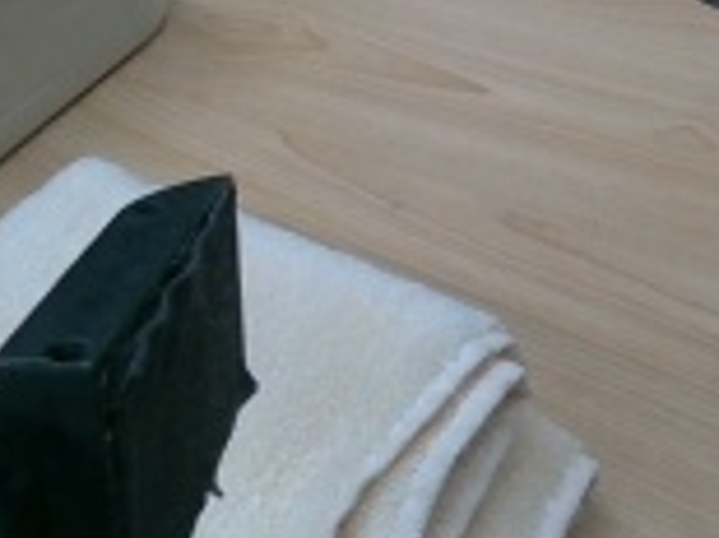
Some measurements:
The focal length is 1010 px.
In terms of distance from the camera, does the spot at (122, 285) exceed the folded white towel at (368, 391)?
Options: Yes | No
No
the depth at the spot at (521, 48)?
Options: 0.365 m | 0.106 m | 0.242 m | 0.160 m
0.365 m
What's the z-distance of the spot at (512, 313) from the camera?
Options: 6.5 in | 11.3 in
11.3 in
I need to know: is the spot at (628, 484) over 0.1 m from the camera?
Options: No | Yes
Yes
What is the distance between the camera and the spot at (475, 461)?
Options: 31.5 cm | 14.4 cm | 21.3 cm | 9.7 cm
21.3 cm
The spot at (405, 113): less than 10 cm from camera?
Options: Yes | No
No
